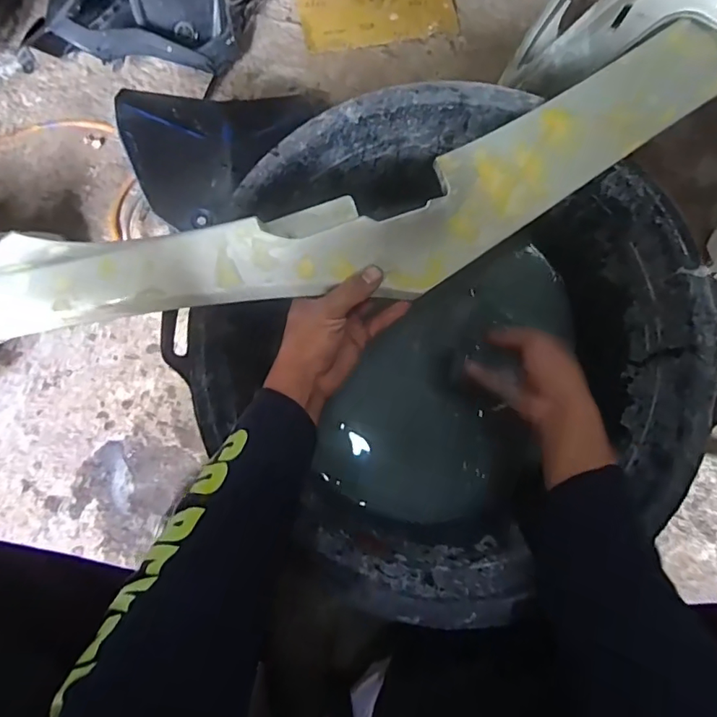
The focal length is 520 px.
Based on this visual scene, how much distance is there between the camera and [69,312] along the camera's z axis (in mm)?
427

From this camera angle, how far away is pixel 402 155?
53.7 centimetres

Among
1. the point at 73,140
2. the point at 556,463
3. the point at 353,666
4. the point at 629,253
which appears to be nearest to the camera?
the point at 556,463

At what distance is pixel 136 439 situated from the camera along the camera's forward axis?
63.5 centimetres

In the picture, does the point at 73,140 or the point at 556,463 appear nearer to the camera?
the point at 556,463

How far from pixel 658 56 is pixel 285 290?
0.395m

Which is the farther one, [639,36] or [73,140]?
[73,140]

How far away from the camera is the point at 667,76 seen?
1.433 feet

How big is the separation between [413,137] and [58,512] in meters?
0.572

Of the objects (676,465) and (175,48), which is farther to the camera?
(175,48)

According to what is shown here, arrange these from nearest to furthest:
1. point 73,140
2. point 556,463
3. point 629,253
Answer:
1. point 556,463
2. point 629,253
3. point 73,140

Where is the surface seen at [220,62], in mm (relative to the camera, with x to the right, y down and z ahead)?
(-188, -406, 674)

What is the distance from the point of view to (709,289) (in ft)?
1.415

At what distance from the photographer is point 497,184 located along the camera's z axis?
1.450ft

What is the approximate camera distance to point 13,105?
27.17 inches

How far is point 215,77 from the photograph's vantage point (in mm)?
692

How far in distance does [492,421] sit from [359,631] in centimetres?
28.9

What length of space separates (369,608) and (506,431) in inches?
9.01

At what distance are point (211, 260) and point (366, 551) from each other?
11.48 inches

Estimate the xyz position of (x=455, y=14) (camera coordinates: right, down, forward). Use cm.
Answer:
(14.4, -50.9, 71.2)

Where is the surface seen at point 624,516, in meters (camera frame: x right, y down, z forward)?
(0.200, 0.116, 0.398)

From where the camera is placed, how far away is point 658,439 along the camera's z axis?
45.5 cm

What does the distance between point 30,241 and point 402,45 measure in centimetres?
56.2
